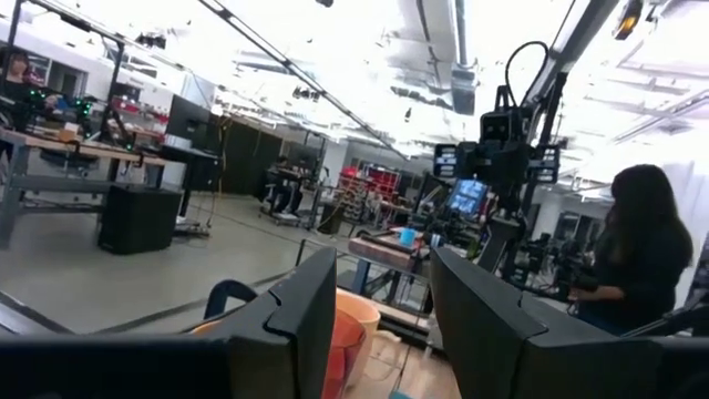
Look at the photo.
jaw tip to the red cup seen at <348, 330> distance - 25.8 cm
